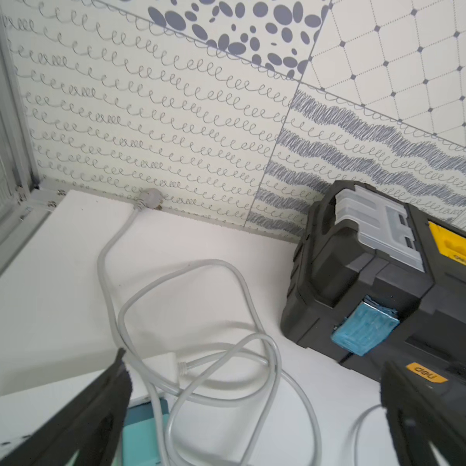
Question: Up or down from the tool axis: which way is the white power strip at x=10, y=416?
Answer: down

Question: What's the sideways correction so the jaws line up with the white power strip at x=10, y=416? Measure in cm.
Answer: left: 20.0 centimeters

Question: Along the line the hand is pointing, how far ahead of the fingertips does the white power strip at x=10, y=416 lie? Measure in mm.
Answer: approximately 61 millimeters

